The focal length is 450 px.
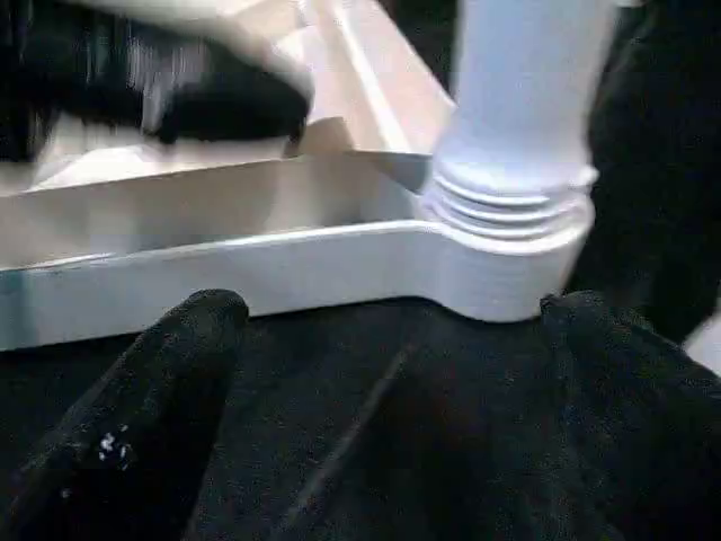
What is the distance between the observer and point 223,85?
124 millimetres

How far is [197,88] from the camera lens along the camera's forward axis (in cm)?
12.2

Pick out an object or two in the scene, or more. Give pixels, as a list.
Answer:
- socket (496, 265)

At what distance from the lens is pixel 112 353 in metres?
0.166
